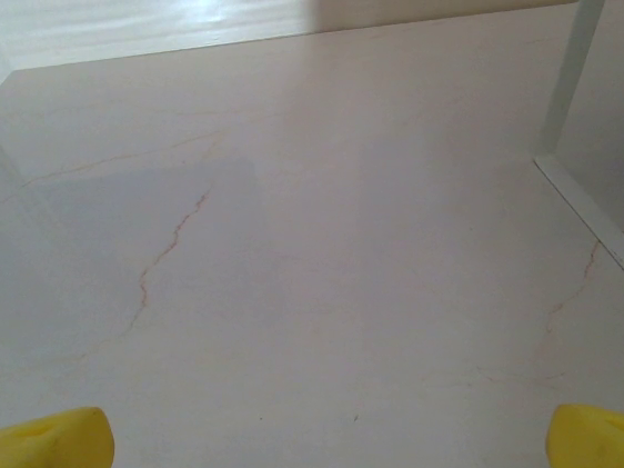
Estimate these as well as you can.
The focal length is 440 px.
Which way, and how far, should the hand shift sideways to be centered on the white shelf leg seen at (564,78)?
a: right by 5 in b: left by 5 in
a
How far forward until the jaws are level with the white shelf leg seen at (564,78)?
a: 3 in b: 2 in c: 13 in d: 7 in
d
